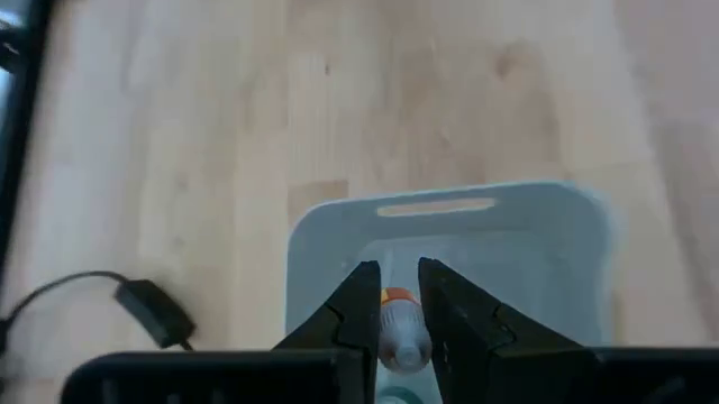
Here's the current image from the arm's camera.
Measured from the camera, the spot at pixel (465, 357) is 7.0 cm away.
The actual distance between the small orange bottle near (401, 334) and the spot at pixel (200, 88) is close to 32.0 cm.
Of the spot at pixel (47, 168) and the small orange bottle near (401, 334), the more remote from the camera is the spot at pixel (47, 168).
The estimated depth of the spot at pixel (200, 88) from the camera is 32.8 cm.
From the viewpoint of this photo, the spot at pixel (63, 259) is 32.6 cm away.
